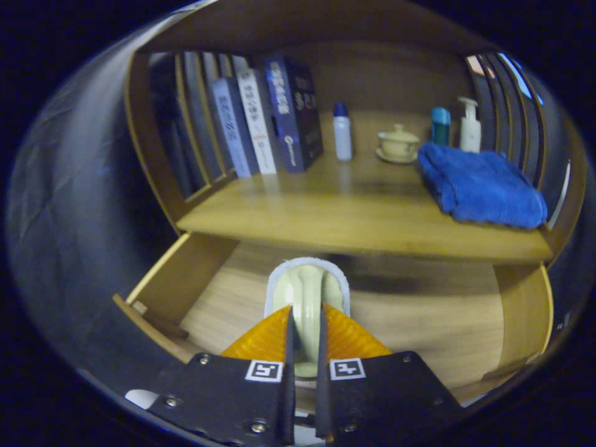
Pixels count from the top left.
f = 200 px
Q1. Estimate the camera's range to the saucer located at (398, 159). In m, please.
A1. 0.336

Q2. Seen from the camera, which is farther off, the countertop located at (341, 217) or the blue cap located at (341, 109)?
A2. blue cap

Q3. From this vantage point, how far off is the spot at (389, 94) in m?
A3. 0.321

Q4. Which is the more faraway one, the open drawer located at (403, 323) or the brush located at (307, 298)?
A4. open drawer

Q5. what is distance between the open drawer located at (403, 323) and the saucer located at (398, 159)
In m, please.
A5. 0.325

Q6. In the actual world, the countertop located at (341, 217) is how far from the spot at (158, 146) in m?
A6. 0.290

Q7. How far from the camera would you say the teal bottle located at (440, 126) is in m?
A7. 0.264

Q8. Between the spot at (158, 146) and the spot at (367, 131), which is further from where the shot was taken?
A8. spot at (367, 131)

